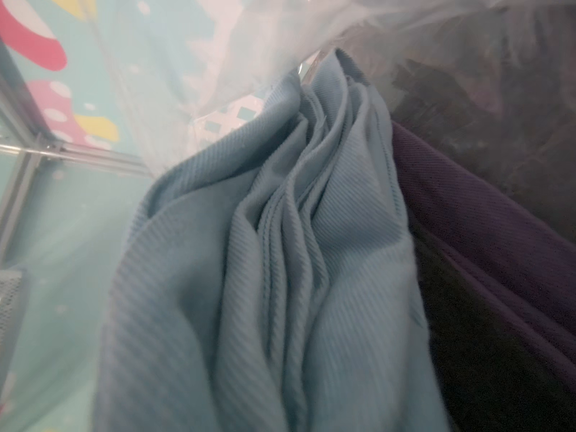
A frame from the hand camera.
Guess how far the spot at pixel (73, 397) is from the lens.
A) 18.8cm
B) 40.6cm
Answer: B) 40.6cm
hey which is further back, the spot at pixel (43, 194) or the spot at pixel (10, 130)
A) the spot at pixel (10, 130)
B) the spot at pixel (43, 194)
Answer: B) the spot at pixel (43, 194)
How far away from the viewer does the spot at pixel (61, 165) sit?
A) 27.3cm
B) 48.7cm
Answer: B) 48.7cm
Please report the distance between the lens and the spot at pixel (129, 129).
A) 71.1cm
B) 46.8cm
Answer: B) 46.8cm
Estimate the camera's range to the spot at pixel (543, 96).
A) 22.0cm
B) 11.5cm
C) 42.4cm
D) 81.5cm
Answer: B) 11.5cm
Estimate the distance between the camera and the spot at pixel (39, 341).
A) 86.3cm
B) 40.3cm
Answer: B) 40.3cm
